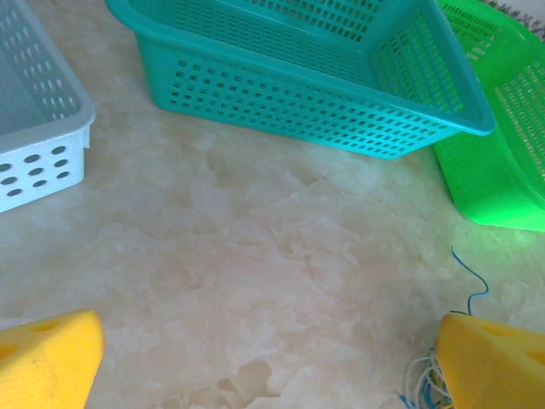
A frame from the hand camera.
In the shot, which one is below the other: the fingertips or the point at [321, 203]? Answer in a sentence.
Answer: In the shot, the fingertips are below the point at [321, 203].
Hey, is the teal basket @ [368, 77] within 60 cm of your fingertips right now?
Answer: yep
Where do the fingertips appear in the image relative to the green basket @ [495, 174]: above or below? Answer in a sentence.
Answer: The fingertips appear below the green basket @ [495, 174] in the image.
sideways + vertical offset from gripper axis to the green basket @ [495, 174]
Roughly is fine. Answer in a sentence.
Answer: Shift 23 cm right and 5 cm down.
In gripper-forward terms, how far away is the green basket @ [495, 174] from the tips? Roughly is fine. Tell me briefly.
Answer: Something like 25 cm.
